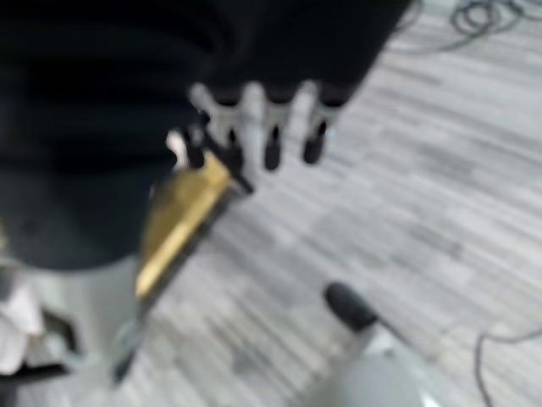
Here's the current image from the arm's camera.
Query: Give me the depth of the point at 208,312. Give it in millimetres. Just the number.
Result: 716
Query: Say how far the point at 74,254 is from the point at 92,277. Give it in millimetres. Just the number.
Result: 16
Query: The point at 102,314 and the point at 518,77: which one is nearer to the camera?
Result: point at 102,314
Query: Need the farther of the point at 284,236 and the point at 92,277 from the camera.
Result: point at 284,236
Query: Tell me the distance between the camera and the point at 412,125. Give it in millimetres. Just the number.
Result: 719
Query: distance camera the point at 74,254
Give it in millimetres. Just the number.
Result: 95
